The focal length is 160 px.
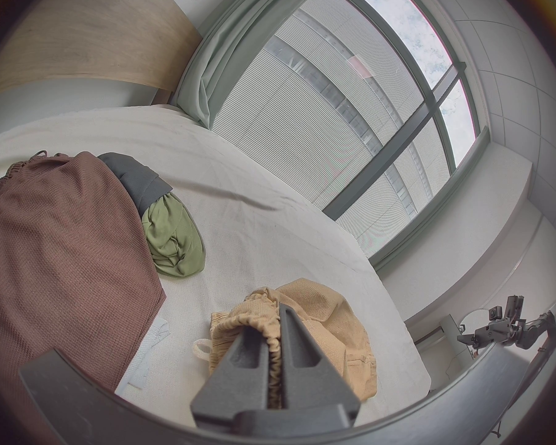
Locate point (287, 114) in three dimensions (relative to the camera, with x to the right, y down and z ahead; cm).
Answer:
(7.5, -76.8, 100.8)

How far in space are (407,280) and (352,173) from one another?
1.408 meters

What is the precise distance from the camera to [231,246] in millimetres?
322

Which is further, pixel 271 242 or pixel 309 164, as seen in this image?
pixel 309 164

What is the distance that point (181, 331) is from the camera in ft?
0.493

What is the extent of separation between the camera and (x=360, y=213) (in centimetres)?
153.6

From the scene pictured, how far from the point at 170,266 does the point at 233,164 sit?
59.5cm

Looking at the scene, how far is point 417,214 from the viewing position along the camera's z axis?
1568mm

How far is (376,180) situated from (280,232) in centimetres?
131.1

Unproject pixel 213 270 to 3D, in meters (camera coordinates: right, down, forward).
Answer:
(-0.109, 0.081, 0.253)

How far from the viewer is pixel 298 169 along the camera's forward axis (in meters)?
1.272

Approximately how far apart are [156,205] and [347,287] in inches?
25.27

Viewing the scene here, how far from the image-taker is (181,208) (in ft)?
0.817

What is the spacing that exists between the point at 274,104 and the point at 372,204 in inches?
50.96

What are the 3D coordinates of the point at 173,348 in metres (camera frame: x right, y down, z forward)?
(-0.118, 0.145, 0.129)

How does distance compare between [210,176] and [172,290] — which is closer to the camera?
[172,290]

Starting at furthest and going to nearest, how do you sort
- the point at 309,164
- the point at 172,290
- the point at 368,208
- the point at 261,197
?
the point at 368,208
the point at 309,164
the point at 261,197
the point at 172,290

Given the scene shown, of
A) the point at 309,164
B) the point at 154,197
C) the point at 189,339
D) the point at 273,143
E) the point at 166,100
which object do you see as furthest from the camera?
the point at 309,164

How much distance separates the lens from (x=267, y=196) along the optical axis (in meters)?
0.673

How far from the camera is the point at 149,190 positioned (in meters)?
0.205

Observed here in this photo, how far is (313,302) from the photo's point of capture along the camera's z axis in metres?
0.171

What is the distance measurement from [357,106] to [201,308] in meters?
1.541

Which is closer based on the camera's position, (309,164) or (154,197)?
(154,197)
